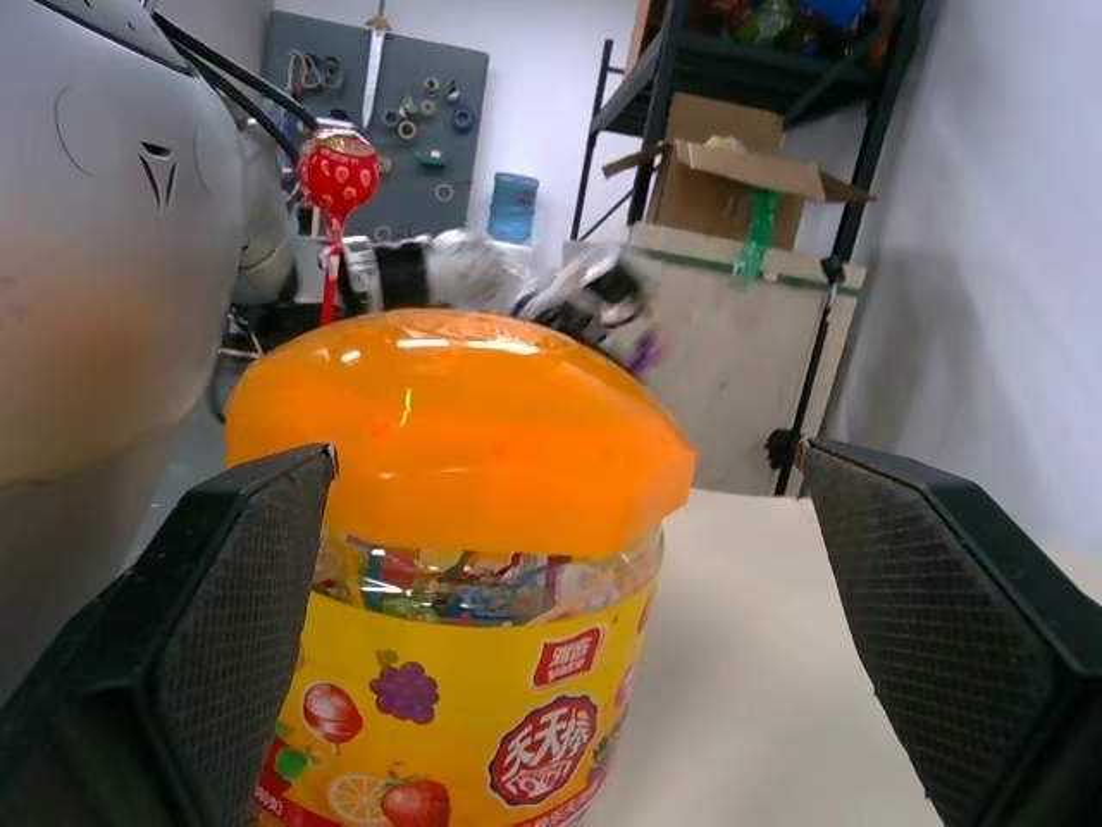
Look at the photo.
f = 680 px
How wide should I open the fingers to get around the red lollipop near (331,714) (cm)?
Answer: ~1.7 centimetres
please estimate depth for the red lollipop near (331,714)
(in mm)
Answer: ~171 millimetres
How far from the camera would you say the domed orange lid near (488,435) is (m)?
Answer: ~0.163 metres
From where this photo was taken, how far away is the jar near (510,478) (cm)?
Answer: ~15.9 centimetres
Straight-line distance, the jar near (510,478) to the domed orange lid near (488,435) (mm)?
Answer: ~12 millimetres
